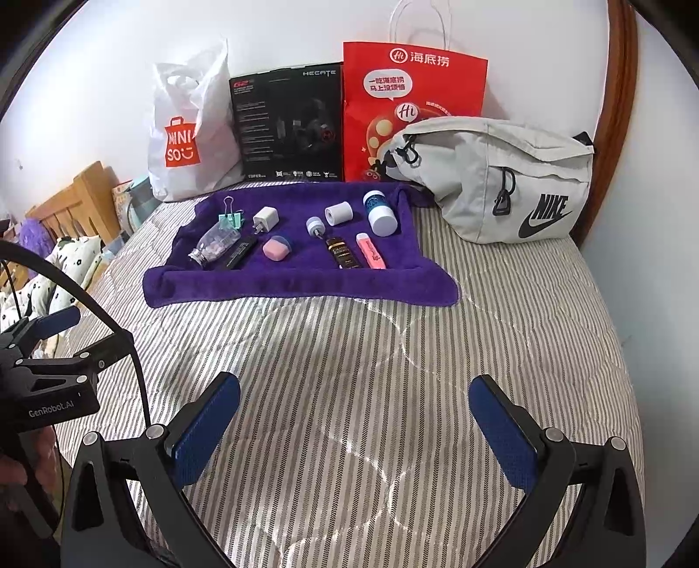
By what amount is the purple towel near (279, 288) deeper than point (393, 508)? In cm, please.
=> 12.9
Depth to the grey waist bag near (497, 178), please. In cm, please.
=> 28.8
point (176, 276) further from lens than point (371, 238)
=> no
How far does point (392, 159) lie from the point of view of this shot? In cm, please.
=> 41.2
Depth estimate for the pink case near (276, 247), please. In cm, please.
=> 33.2
